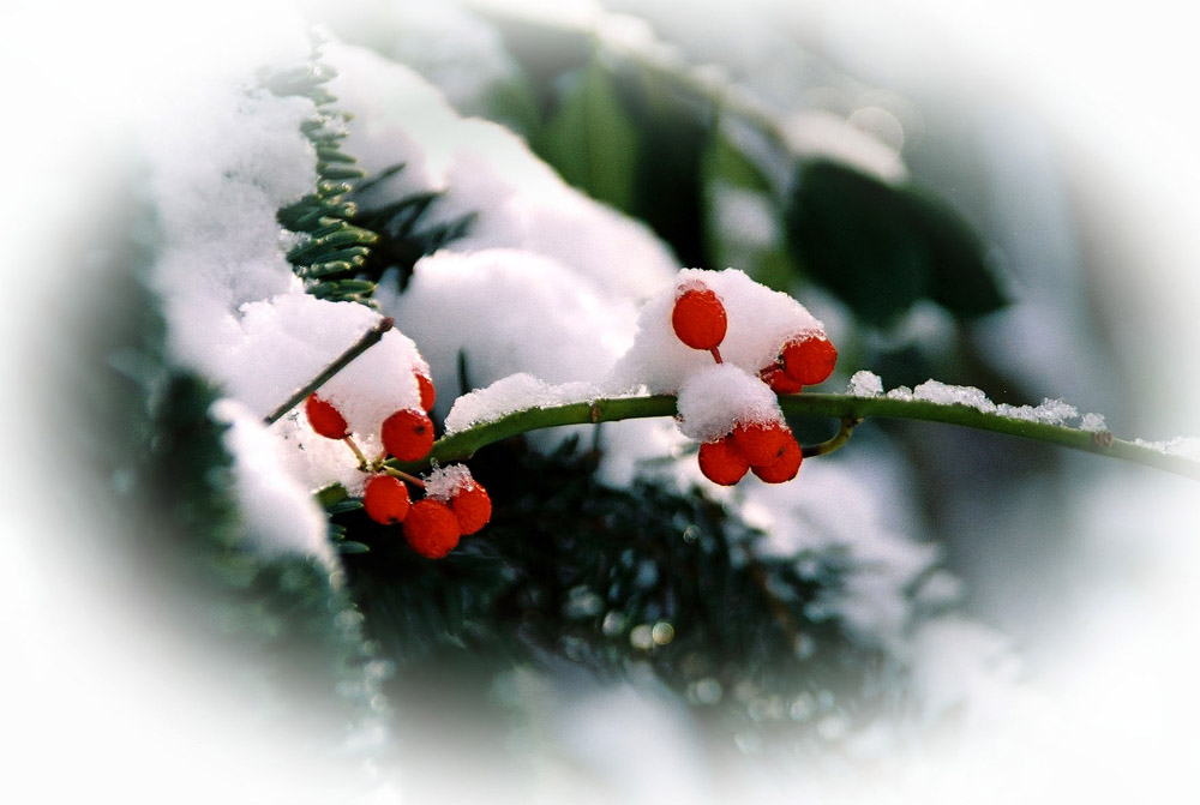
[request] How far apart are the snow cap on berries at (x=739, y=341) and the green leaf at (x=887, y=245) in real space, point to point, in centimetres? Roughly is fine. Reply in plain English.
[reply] As the crow flies, the snow cap on berries at (x=739, y=341) to the green leaf at (x=887, y=245) is 9 cm.
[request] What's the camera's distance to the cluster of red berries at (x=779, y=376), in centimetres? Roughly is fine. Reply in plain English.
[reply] The cluster of red berries at (x=779, y=376) has a depth from the camera of 16 cm.
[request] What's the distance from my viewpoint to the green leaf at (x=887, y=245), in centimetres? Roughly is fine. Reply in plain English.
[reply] In camera coordinates, the green leaf at (x=887, y=245) has a depth of 24 cm.
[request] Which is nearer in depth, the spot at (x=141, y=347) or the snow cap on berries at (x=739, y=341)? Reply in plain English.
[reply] Between the spot at (x=141, y=347) and the snow cap on berries at (x=739, y=341), the one more in the foreground is the spot at (x=141, y=347).
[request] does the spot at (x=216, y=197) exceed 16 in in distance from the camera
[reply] no
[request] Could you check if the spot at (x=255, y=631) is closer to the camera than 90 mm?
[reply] no
